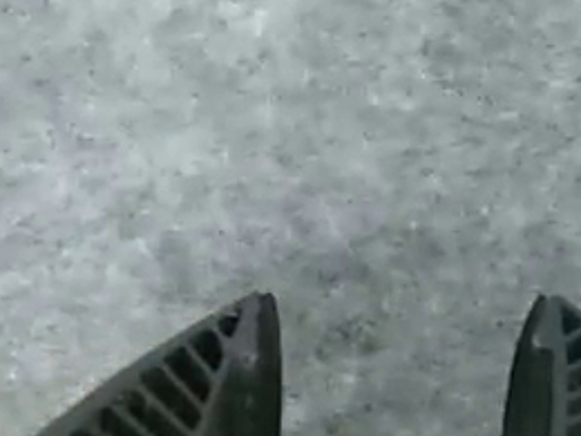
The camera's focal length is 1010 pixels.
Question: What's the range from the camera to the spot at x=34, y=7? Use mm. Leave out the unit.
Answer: 180

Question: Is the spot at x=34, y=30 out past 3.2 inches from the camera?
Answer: yes

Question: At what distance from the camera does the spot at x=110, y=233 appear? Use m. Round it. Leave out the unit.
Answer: 0.17

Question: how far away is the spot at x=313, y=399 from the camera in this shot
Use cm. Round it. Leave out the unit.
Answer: 16

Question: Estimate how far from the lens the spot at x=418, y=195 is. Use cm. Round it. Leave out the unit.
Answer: 17

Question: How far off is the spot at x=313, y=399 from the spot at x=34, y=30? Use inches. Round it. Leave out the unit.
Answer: 3

